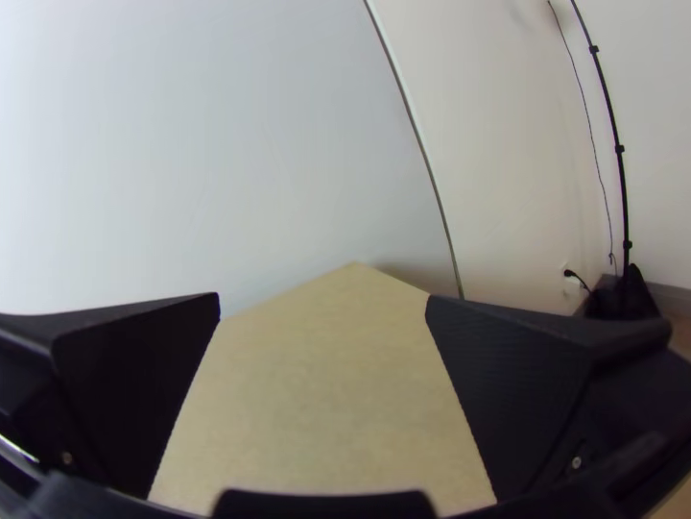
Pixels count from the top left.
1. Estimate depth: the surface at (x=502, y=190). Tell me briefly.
The camera is 0.814 meters from the surface at (x=502, y=190).
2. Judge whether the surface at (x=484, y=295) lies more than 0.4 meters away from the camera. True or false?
True
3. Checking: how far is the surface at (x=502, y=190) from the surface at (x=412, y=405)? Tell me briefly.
roughly 0.740 meters
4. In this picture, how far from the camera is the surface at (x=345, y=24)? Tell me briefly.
Maybe 0.547 meters.
